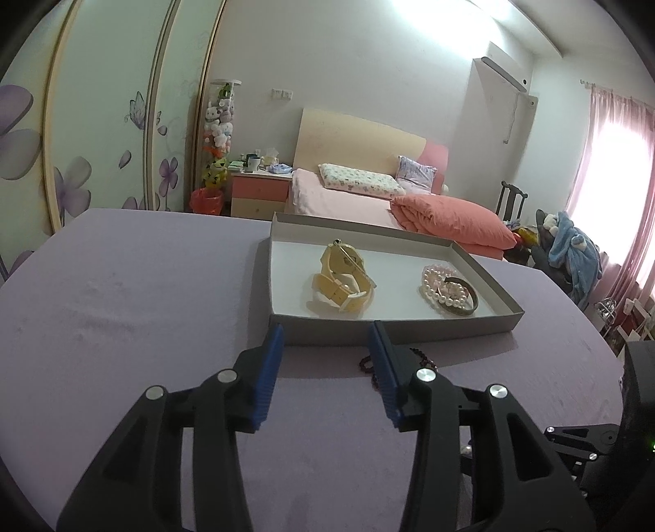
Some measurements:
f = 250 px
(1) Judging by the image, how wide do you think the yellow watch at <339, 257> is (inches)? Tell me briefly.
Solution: In reality, the yellow watch at <339, 257> is 2.8 in wide.
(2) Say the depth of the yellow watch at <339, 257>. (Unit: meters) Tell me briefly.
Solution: The yellow watch at <339, 257> sits 0.288 m from the camera.
